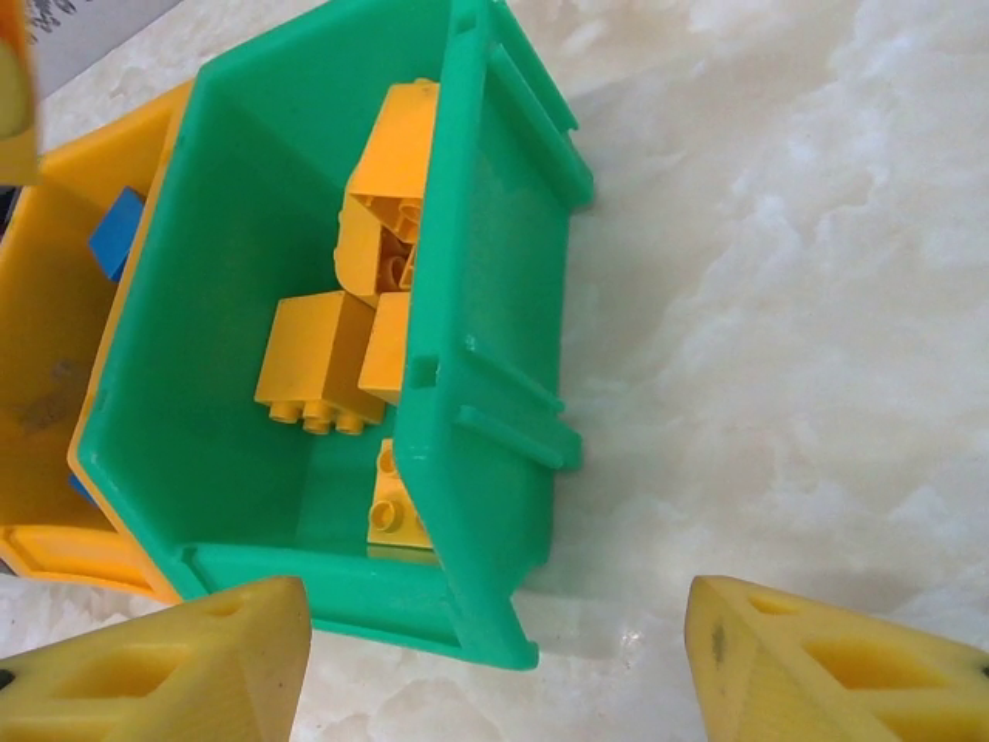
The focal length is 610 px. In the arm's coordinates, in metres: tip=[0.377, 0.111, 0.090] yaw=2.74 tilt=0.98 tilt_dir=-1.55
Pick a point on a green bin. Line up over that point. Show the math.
Green bin: pixel (232, 495)
Spot straight below the gripper: (656, 618)
Error right in the picture ≈ -0.124 m
Error up in the picture ≈ 0.039 m
Picture right, in the arm's axes = (cos(yaw), sin(yaw)) = (cos(2.74), sin(2.74)) = (-0.920, 0.391)
Picture up, in the arm's axes = (-sin(yaw), cos(yaw)) = (-0.391, -0.920)
Move = error right × picture right + error up × picture up = -0.124 × (-0.920, 0.391) + 0.039 × (-0.391, -0.920) = (0.099, -0.084) m
Goal = tip + move = (0.377, 0.111) + (0.099, -0.084) = (0.476, 0.027) m
Length of the move = √(0.099² + (-0.084)²) = 0.130 m
Lined up before moving (within 0.02 m)? 0.130 ≥ 0.02, so no
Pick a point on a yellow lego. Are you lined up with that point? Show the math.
Yellow lego: pixel (320, 331)
Spot straight below the gripper: (656, 618)
Error right in the picture ≈ -0.092 m
Error up in the picture ≈ 0.090 m
Picture right, in the arm's axes = (cos(yaw), sin(yaw)) = (cos(2.74), sin(2.74)) = (-0.920, 0.391)
Picture up, in the arm's axes = (-sin(yaw), cos(yaw)) = (-0.391, -0.920)
Move = error right × picture right + error up × picture up = -0.092 × (-0.920, 0.391) + 0.090 × (-0.391, -0.920) = (0.049, -0.119) m
Goal = tip + move = (0.377, 0.111) + (0.049, -0.119) = (0.426, -0.008) m
Length of the move = √(0.049² + (-0.119)²) = 0.129 m
Lined up (within 0.02 m)? 0.129 ≥ 0.02, so no
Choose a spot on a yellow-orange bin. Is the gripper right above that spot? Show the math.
Yellow-orange bin: pixel (59, 302)
Spot straight below the gripper: (656, 618)
Error right in the picture ≈ -0.234 m
Error up in the picture ≈ 0.133 m
Picture right, in the arm's axes = (cos(yaw), sin(yaw)) = (cos(2.74), sin(2.74)) = (-0.920, 0.391)
Picture up, in the arm's axes = (-sin(yaw), cos(yaw)) = (-0.391, -0.920)
Move = error right × picture right + error up × picture up = -0.234 × (-0.920, 0.391) + 0.133 × (-0.391, -0.920) = (0.163, -0.214) m
Goal = tip + move = (0.377, 0.111) + (0.163, -0.214) = (0.540, -0.103) m
Length of the move = √(0.163² + (-0.214)²) = 0.269 m
Lined up (within 0.02 m)? 0.269 ≥ 0.02, so no
